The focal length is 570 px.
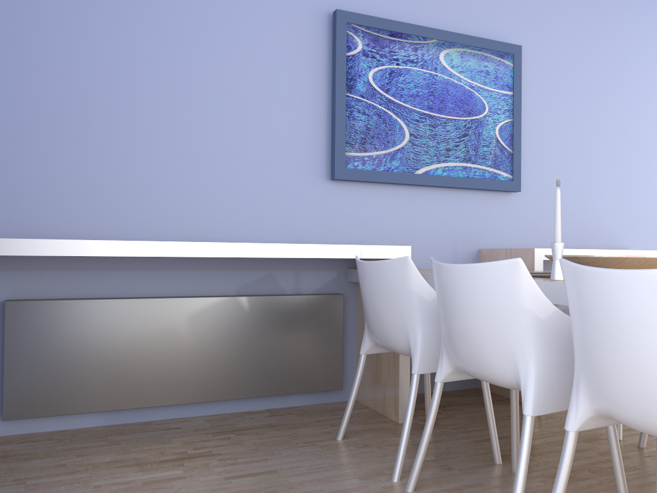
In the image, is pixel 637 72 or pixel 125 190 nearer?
pixel 125 190

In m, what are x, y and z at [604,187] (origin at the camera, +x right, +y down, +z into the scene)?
(1.87, -0.40, 3.87)

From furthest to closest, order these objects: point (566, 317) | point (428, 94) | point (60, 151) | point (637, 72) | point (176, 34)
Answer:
point (637, 72), point (428, 94), point (176, 34), point (60, 151), point (566, 317)

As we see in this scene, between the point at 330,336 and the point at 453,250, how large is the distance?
3.11 feet

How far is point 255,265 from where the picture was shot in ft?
9.50

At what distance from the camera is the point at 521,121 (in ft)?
11.5

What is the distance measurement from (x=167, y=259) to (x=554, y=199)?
8.09 ft

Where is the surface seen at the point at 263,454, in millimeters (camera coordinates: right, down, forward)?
(-259, 824, 2259)

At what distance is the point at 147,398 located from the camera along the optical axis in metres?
2.61

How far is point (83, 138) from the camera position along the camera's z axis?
2584mm

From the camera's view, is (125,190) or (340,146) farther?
(340,146)

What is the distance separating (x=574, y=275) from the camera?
4.35ft

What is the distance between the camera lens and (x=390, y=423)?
2.68 meters

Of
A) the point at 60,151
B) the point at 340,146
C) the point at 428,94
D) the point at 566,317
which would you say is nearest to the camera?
the point at 566,317

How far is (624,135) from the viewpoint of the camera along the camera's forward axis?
395 centimetres

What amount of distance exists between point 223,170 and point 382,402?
4.61ft

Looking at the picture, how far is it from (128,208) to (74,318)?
0.55m

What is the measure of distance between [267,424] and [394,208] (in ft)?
4.46

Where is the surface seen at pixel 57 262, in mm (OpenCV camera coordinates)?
(-1209, 73, 2537)

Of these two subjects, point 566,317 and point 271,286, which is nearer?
point 566,317

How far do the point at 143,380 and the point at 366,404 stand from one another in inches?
44.9

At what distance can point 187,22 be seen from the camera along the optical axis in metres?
2.77

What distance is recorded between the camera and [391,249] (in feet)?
8.81
